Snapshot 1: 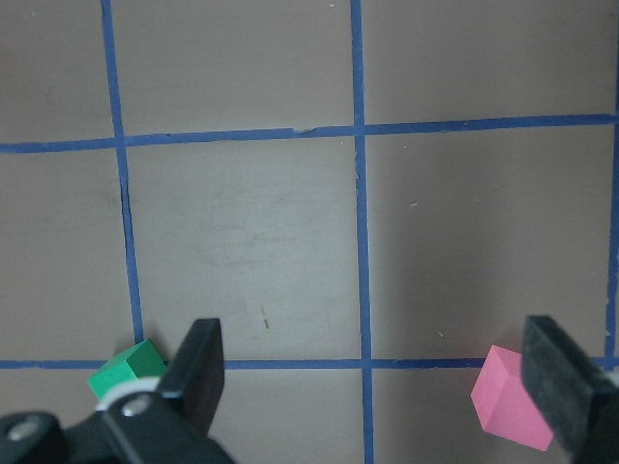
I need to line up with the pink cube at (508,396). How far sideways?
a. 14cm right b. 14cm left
a
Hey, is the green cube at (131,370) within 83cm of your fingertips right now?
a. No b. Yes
b
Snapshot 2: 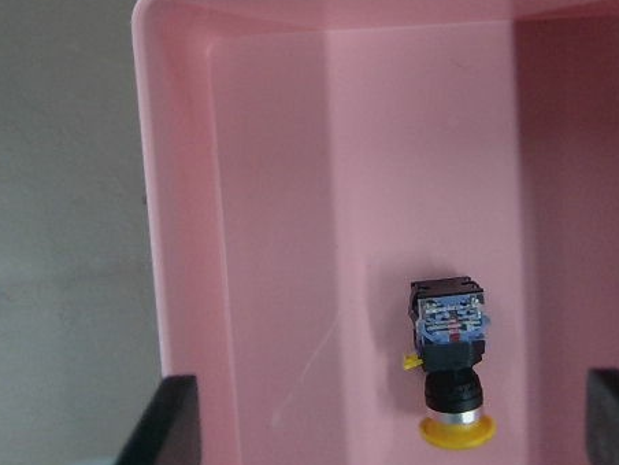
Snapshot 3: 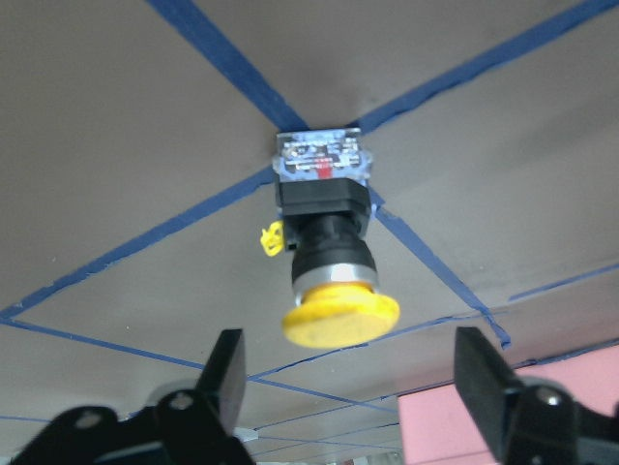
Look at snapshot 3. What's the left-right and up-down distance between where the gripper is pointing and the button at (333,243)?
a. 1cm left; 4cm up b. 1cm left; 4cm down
a
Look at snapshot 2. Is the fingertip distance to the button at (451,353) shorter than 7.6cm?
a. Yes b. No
b
